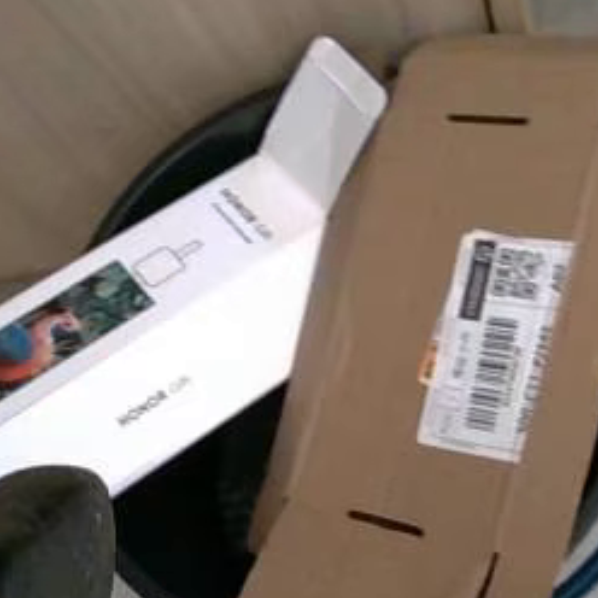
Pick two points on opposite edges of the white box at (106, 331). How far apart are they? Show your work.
Actual span ≈ 11.1 cm
Opposite edges: (61, 271), (190, 442)
Span in the image = sqrt((190 - 61)^2 + (442 - 271)^2) = 214 px
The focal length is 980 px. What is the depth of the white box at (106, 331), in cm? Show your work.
Depth = focal length * actual span / span in the image = 980 * 11.1 / 214 = 50.8 cm
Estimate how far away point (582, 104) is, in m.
0.400
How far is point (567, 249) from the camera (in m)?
0.393
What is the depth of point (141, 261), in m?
0.505
